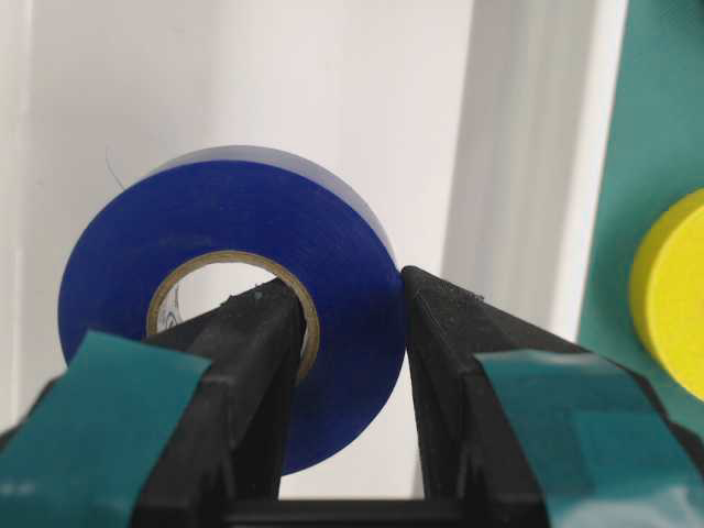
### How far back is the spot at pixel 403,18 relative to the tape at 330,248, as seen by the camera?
98 millimetres

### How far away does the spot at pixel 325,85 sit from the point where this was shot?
244 millimetres

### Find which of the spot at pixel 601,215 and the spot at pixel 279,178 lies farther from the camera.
The spot at pixel 601,215

